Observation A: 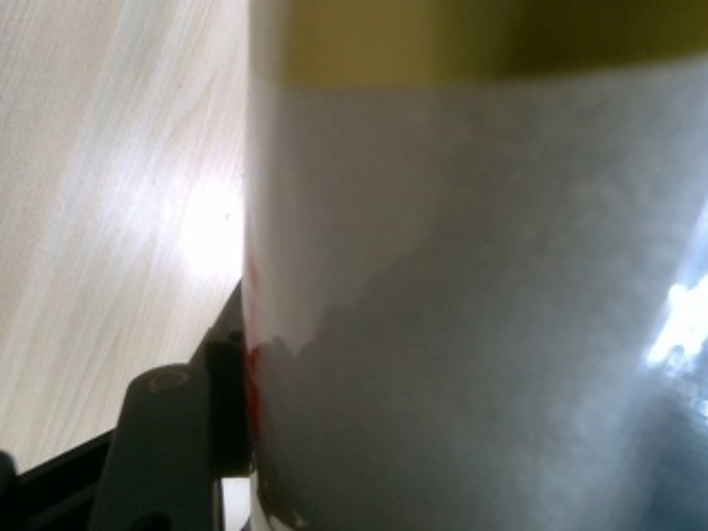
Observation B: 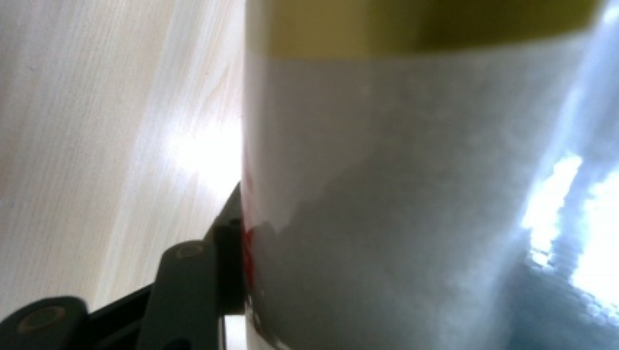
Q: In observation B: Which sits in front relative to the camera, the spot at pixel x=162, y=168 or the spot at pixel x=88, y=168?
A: The spot at pixel x=88, y=168.
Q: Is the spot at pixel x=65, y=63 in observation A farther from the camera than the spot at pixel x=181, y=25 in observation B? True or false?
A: False.
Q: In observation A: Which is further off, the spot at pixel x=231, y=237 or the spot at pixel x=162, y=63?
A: The spot at pixel x=231, y=237.
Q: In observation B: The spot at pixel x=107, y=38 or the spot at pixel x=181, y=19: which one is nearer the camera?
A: The spot at pixel x=107, y=38.
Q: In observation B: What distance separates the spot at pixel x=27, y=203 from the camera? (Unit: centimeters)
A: Roughly 13.2 cm.
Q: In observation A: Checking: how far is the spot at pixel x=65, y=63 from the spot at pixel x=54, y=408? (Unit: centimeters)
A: Roughly 14.2 cm.
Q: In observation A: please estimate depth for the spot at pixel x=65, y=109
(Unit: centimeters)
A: Roughly 17.0 cm.
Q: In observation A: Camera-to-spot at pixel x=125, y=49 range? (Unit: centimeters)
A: Roughly 19.1 cm.
